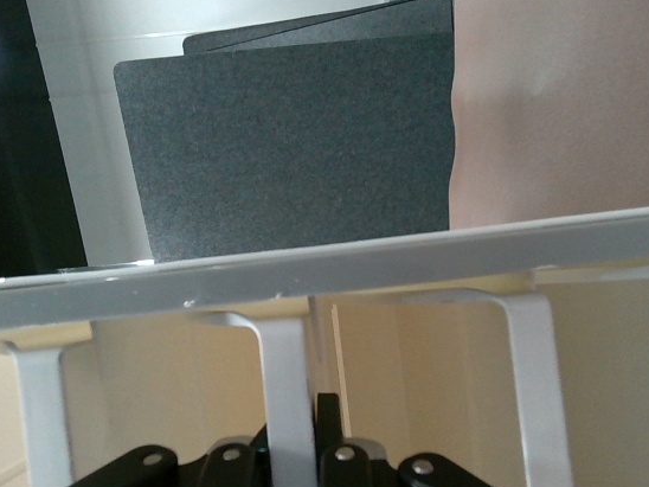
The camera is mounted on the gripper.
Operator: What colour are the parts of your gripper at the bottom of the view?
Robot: The gripper parts are black with silver-coloured screws.
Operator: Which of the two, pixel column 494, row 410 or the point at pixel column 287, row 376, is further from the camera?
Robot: pixel column 494, row 410
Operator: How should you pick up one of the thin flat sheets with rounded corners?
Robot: Gently by an edge, without creasing it
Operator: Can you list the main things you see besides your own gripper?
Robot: Dark grey sheets, a pinkish surface, a long grey bar, pale curved strips
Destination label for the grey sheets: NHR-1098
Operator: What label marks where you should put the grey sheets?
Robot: The grey sheets should go to the place labelled NHR-1098.
